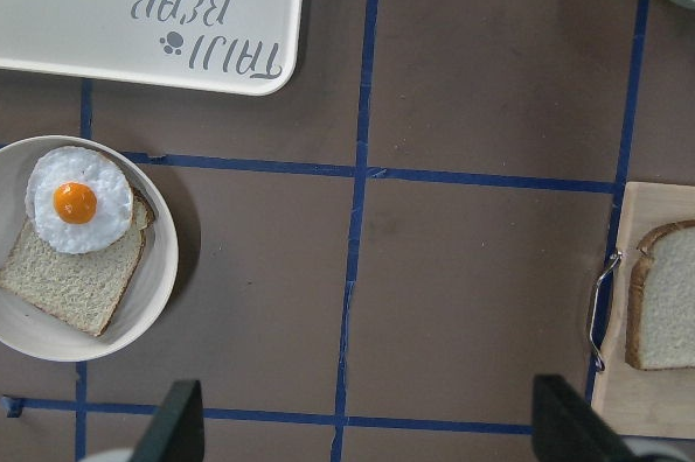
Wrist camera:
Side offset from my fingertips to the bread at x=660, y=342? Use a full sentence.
The left-right offset of the bread at x=660, y=342 with respect to the end effector is 28.8 cm right.
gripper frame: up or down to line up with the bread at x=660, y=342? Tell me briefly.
Move the gripper down.
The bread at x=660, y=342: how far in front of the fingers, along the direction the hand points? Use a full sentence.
Measured along the approach axis, the fingertips are short of the bread at x=660, y=342 by 31.4 cm.
